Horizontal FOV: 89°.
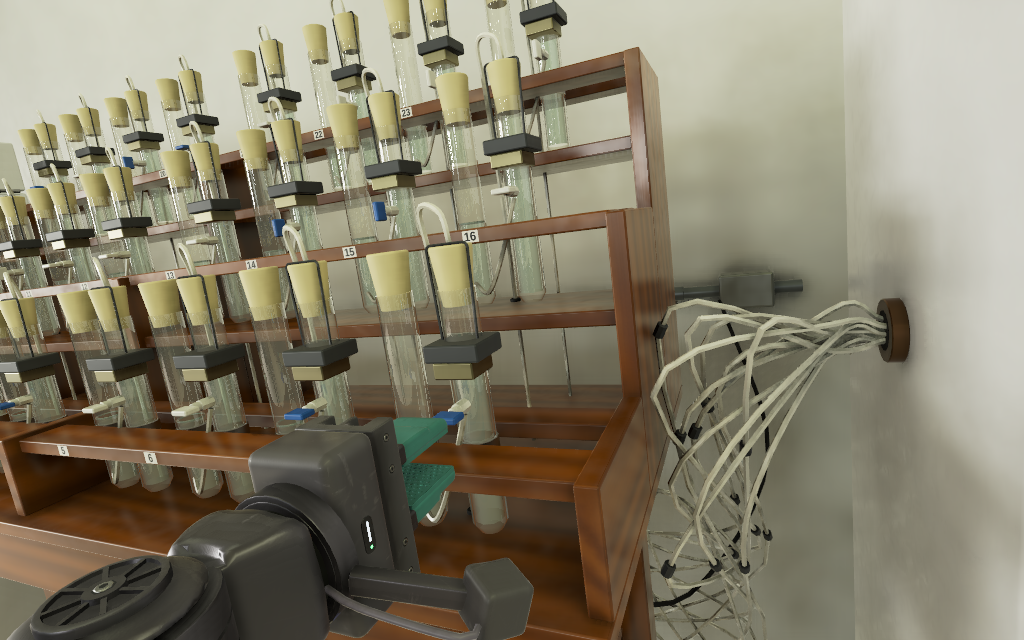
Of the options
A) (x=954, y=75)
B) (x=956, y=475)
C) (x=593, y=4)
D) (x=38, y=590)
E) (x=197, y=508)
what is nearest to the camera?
(x=954, y=75)

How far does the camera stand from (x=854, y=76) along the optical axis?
0.64m

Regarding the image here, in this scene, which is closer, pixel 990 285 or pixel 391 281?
pixel 990 285

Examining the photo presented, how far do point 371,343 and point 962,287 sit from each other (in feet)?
4.34

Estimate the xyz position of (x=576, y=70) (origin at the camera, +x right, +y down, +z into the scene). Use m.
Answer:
(0.076, -0.294, 0.617)

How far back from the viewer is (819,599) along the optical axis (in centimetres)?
115.0

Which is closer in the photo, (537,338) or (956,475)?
(956,475)

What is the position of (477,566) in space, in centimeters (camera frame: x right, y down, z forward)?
(-1.5, 10.8, 22.9)

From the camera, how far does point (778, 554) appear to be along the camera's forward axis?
116.4cm

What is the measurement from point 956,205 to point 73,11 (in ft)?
7.59

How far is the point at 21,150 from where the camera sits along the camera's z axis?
6.265 feet

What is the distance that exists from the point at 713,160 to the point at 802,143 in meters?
0.16

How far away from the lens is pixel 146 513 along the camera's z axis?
0.60 meters

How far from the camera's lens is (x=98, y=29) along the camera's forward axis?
163.1cm

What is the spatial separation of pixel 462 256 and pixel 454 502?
0.26 m

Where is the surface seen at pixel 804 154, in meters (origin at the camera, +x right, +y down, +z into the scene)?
(0.552, -0.312, 0.989)

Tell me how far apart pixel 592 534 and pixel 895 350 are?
1.193ft

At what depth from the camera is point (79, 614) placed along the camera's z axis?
6.59 inches

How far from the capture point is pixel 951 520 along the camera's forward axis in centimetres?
41.0

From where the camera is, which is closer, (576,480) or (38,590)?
(576,480)

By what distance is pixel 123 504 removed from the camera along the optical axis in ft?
2.07

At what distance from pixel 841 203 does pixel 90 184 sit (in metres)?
1.30

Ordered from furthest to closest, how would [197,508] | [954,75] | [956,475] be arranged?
1. [197,508]
2. [956,475]
3. [954,75]
